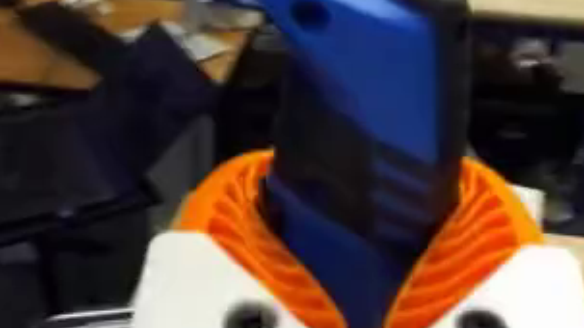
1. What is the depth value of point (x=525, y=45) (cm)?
Roughly 326.2 cm.
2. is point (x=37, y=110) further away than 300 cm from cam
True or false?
False.
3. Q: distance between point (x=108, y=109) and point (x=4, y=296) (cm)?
Roughly 109.7 cm.
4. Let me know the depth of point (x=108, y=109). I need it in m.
Roughly 1.202 m.
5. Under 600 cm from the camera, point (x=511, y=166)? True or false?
True.
